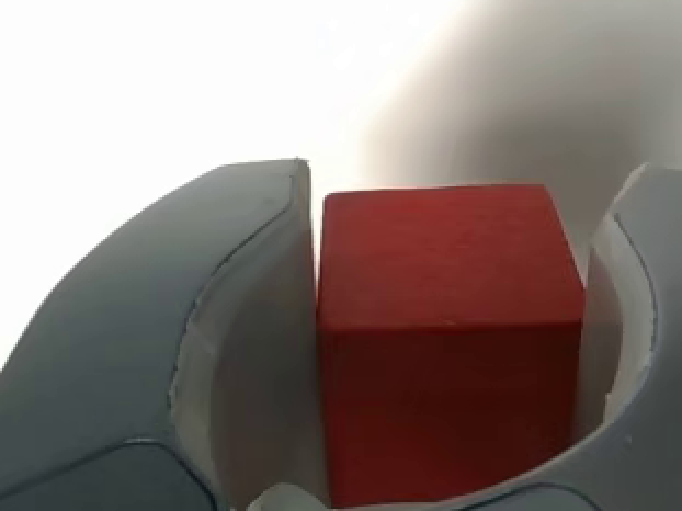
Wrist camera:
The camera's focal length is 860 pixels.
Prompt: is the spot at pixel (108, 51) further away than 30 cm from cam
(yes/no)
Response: no

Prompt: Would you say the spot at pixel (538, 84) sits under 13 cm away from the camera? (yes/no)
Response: no

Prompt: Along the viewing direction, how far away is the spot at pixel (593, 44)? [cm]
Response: 23.8 cm

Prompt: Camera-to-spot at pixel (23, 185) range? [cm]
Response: 26.2 cm

